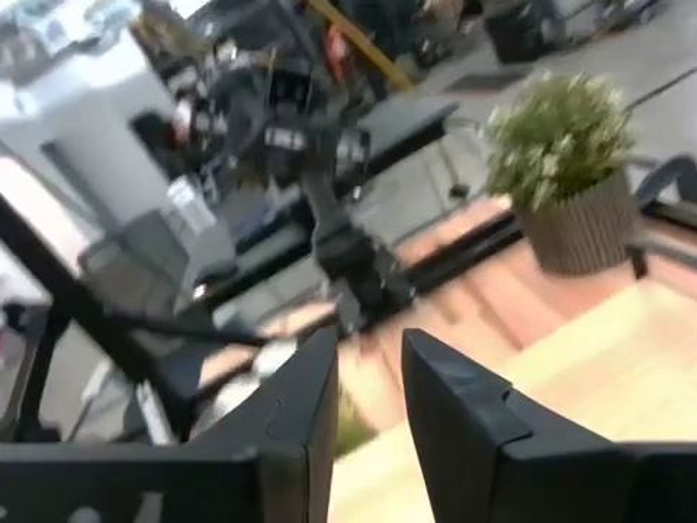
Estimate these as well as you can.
Input: Guess how far point [23, 79] is from the lens. Measure in centimetres.
Output: 346.1
Input: How far away does point [150, 134] sit from the point where this was shot in centimetres?
Output: 370.2
Input: Determine whether point [250, 424] is positioned at a distance of less than 2.5 centimeters from the camera.
Output: No
Input: Is point [217, 80] less than 30 centimeters out from the lens?
Output: No
Input: Does point [507, 63] lie beyond 1000 centimeters of the camera?
Output: No
Input: Quick one: depth of point [25, 259] in centimetres?
Output: 59.0
